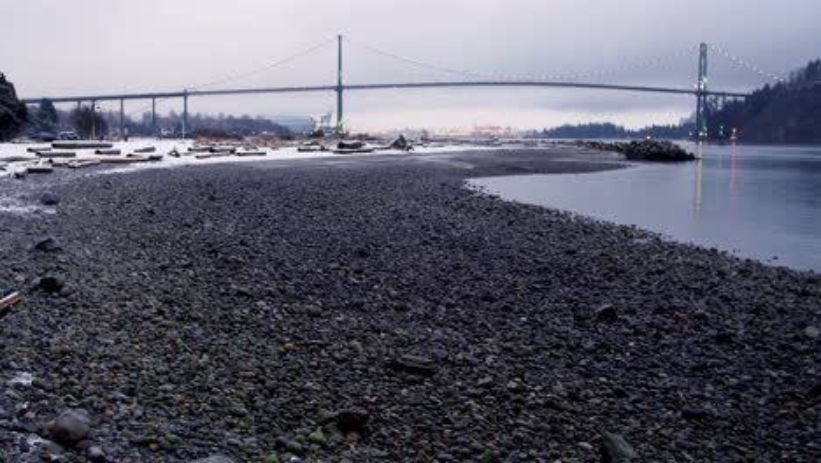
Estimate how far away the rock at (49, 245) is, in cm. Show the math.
Endpoints: (32, 248), (61, 247)
Actual size ≈ 23.5 cm
Apparent size = √((61 - 32)² + (248 - 247)²) = 29 px
Focal length ≈ 770 px
Depth = focal length × actual size / apparent size = 770 × 23.5 / 29 = 624.0 cm
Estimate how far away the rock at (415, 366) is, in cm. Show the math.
Endpoints: (387, 363), (437, 369)
Actual size ≈ 27.1 cm
Apparent size = √((437 - 387)² + (369 - 363)²) = 50 px
Depth = focal length × actual size / apparent size = 770 × 27.1 / 50 = 417.3 cm
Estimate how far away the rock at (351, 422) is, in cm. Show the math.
Endpoints: (336, 420), (369, 420)
Actual size ≈ 14.3 cm
Apparent size = 369 - 336 = 33 px
Depth = focal length × actual size / apparent size = 770 × 14.3 / 33 = 333.7 cm
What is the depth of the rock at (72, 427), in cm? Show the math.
Endpoints: (49, 427), (91, 427)
Actual size ≈ 14.8 cm
Apparent size = 91 - 49 = 42 px
Depth = focal length × actual size / apparent size = 770 × 14.8 / 42 = 271.3 cm
